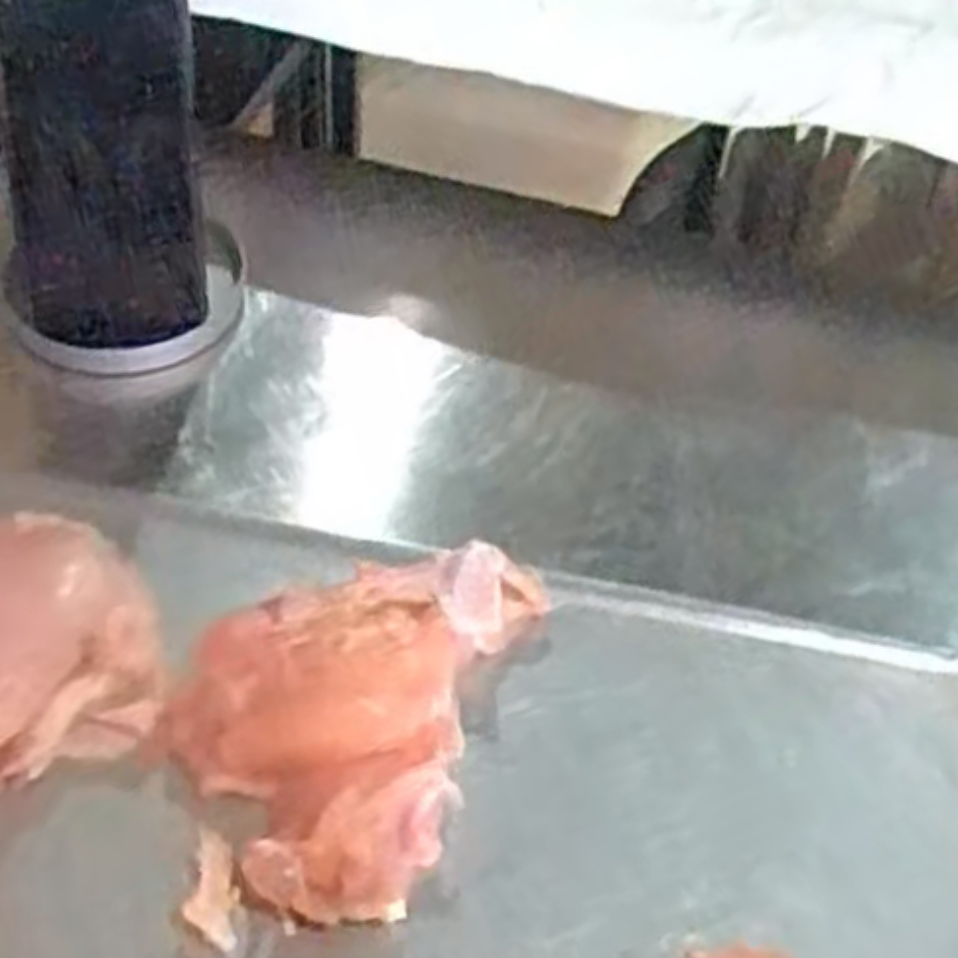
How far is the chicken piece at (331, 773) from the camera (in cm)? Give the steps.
Edge pixels: (361, 567), (361, 925)
Actual size ~ 12.1 cm
Size in pixels = 925 - 567 = 358 px
Focal length ~ 1380 px
Depth = focal length * actual size / size in pixels = 1380 * 12.1 / 358 = 46.6 cm
